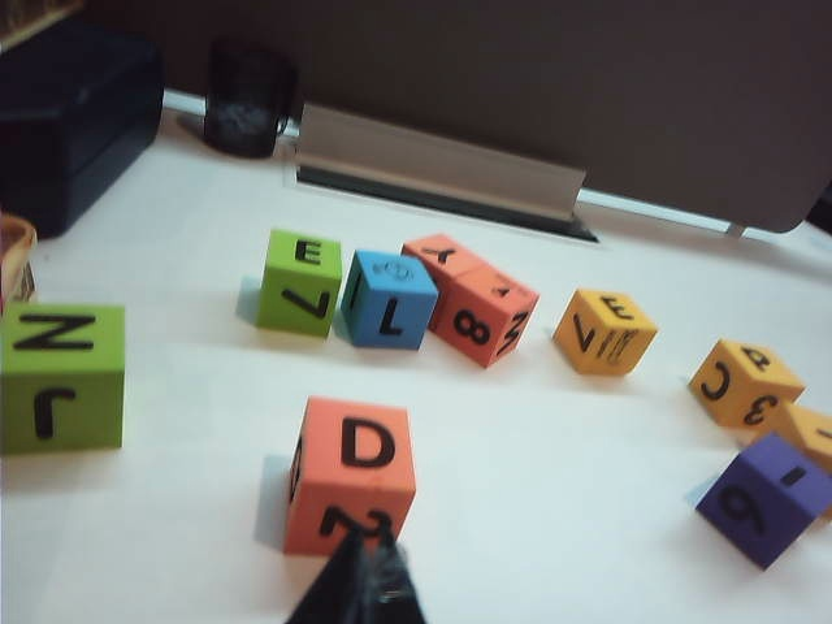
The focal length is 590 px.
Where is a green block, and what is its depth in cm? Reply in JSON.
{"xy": [303, 281], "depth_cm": 38.4}
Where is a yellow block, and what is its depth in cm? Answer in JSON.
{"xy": [603, 332], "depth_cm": 44.9}
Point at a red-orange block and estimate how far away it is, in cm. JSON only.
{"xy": [351, 472], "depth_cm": 25.5}
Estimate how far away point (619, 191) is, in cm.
83.9
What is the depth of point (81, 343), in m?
0.271
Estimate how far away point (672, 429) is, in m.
0.446
